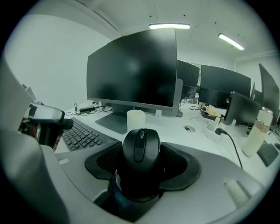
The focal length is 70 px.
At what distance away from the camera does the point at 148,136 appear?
0.10 m

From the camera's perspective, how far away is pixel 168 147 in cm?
8.2

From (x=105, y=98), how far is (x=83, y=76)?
4.139 ft

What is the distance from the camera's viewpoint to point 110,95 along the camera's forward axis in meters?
0.29

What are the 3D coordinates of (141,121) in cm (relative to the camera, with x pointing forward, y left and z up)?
(20.5, -0.4, -3.2)

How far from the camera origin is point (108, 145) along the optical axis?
0.09 meters

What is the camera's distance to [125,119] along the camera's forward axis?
359 mm

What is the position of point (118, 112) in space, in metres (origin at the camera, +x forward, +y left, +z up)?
(0.396, 0.138, -0.012)

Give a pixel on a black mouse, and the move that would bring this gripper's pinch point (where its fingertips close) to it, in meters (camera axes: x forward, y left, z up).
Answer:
[141,151], offset (-0.019, -0.008, -0.006)

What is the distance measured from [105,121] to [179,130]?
39.0cm

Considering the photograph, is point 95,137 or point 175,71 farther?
point 95,137

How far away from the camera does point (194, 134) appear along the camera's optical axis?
247 millimetres

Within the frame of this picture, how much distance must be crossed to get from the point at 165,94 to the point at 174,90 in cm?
3.1

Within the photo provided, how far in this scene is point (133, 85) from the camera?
0.770ft

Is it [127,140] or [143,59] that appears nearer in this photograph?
[127,140]

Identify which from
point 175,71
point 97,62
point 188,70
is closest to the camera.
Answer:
point 175,71

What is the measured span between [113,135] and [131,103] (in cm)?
14.8

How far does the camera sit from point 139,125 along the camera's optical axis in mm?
206
